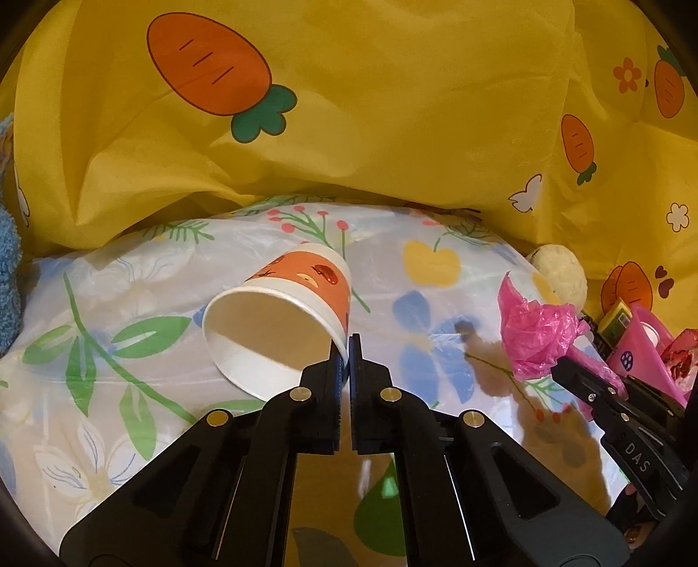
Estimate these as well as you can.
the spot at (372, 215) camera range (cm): 26.9
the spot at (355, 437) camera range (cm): 6.8
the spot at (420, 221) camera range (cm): 28.6
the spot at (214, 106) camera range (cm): 18.1
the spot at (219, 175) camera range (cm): 22.6
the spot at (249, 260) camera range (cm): 19.9
